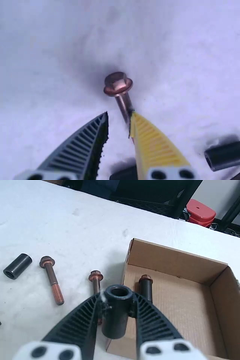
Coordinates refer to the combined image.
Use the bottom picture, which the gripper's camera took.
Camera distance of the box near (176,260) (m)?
0.321
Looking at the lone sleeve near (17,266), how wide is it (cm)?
2.2
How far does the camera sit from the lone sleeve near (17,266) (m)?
0.253
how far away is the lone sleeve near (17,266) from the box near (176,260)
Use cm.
26.7
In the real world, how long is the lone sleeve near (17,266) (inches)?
1.7
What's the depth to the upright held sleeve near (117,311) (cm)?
12.2
